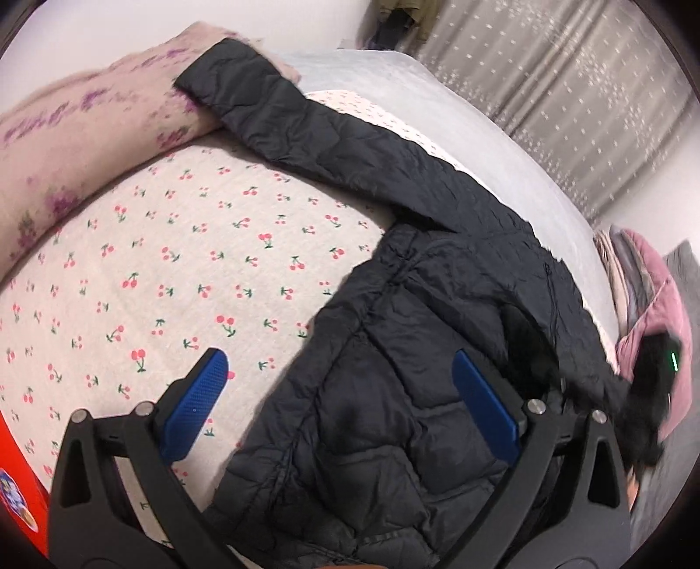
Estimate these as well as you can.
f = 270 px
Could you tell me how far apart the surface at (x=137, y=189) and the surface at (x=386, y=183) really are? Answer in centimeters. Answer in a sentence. distance from the surface at (x=137, y=189) to the surface at (x=386, y=183) is roughly 28.5 centimeters
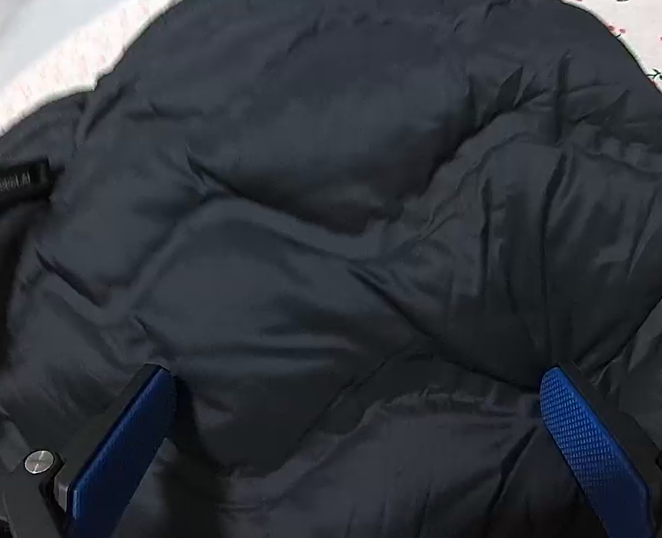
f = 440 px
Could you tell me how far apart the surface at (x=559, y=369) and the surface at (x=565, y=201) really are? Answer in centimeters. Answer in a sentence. distance from the surface at (x=559, y=369) to the surface at (x=565, y=201) is roughly 4.4 centimeters
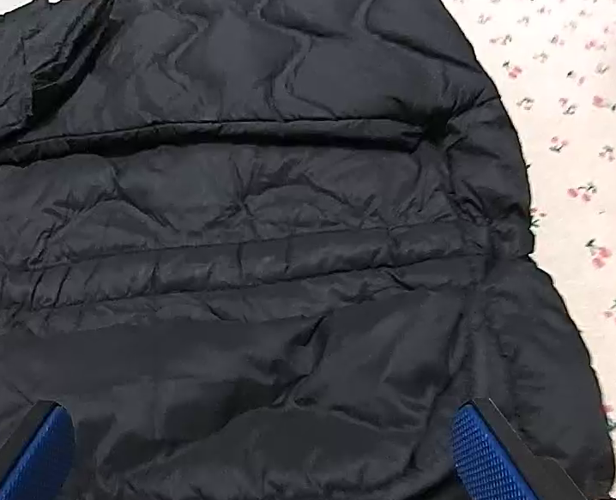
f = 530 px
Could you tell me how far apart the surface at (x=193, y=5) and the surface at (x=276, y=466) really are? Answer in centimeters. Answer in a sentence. distance from the surface at (x=193, y=5) to the surface at (x=276, y=466) is roughly 31.3 centimeters
